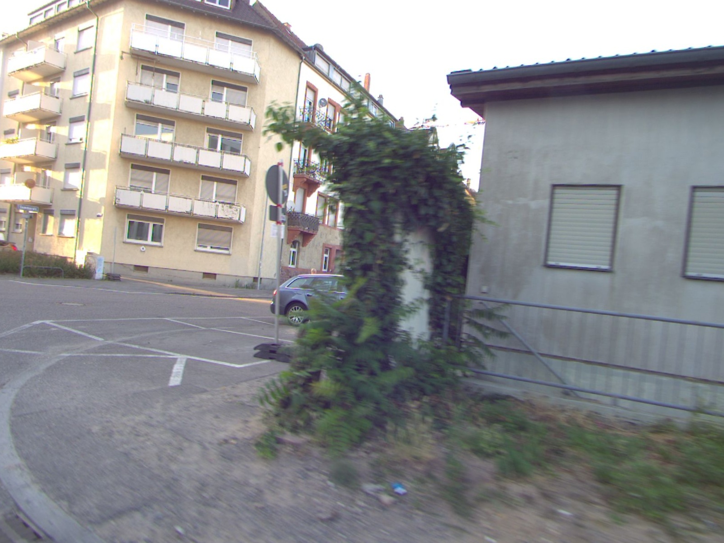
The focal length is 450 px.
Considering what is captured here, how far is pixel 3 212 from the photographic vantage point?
33.8 meters

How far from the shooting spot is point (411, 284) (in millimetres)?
4377

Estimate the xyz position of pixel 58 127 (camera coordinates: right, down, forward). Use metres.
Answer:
(-19.58, -8.96, 29.82)

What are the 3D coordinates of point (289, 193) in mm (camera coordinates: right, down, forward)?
(-1190, -1241, 7465)

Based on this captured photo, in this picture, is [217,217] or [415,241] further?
[217,217]

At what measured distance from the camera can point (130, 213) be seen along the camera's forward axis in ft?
87.0

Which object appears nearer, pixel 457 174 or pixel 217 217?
pixel 457 174

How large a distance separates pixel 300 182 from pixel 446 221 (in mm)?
27668

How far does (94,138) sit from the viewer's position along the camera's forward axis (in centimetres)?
2726

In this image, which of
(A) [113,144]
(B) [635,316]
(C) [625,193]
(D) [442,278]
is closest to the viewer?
(B) [635,316]

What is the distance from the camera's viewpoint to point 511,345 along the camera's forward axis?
5.76 metres

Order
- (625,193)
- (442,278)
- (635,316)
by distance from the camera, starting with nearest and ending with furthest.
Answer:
(635,316) < (442,278) < (625,193)

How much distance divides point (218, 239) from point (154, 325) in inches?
731

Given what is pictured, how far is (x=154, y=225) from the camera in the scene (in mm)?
26958

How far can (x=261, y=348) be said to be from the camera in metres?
8.02

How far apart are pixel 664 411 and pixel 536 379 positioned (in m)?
1.46

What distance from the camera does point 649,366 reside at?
16.5ft

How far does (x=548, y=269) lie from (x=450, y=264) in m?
1.57

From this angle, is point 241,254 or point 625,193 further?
point 241,254

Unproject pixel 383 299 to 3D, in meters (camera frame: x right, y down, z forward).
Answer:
(0.20, 0.23, 3.89)

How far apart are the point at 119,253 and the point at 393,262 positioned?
26.7 meters

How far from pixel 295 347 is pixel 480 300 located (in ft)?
14.6

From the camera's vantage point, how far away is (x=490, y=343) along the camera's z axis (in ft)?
19.3
